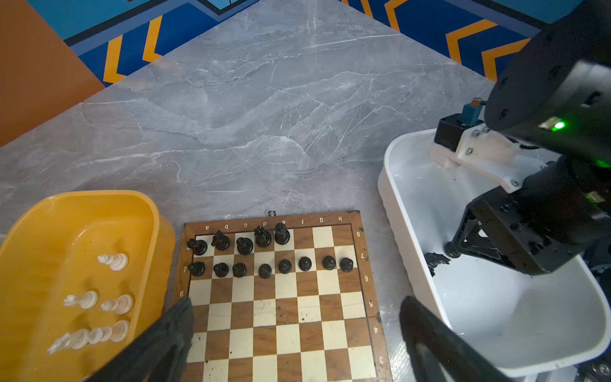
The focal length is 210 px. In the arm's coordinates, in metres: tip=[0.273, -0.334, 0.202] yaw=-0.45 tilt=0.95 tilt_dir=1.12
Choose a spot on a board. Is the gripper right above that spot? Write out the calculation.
Board: at (288, 330)
Where the gripper would land: (295, 309)
Offset right in the picture ≈ -0.008 m
Offset up in the picture ≈ -0.020 m
Picture right, in the arm's axes = (cos(yaw), sin(yaw)) = (cos(-0.45), sin(-0.45)) = (0.900, -0.435)
Picture up, in the arm's axes = (-sin(yaw), cos(yaw)) = (0.435, 0.900)
Move = offset right * picture right + offset up * picture up = -0.008 * (0.900, -0.435) + (-0.020) * (0.435, 0.900) = (-0.016, -0.015) m
New position = tip + move = (0.273, -0.334) + (-0.016, -0.015) = (0.257, -0.349) m
Distance to move = sqrt((-0.016)^2 + (-0.015)^2) = 0.022 m
Lined up (within 0.02 m)? 0.022 >= 0.02, so no
